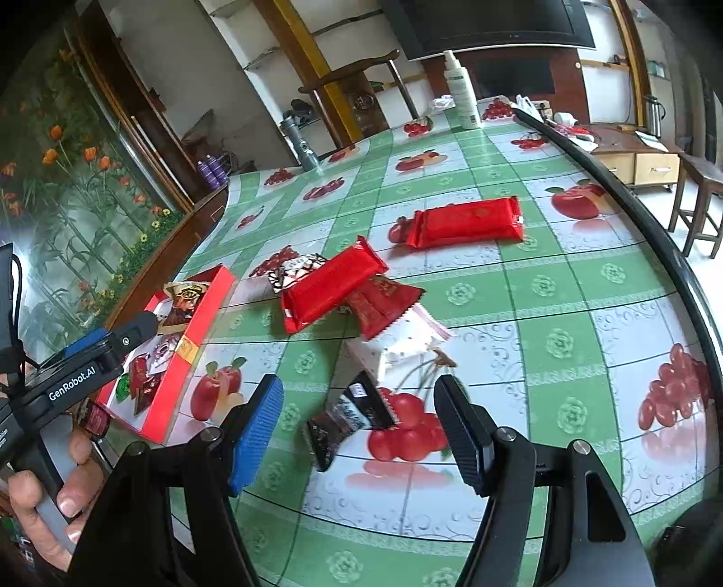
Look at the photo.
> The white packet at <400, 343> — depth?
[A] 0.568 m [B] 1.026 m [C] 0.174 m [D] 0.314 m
[C]
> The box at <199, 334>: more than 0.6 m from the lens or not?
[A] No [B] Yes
[A]
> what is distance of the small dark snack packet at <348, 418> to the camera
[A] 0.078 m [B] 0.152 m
[B]
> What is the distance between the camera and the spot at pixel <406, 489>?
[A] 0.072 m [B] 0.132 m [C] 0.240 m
[B]
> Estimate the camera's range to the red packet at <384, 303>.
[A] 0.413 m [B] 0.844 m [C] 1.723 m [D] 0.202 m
[D]
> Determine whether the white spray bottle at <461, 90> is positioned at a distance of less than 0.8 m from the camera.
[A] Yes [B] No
[A]
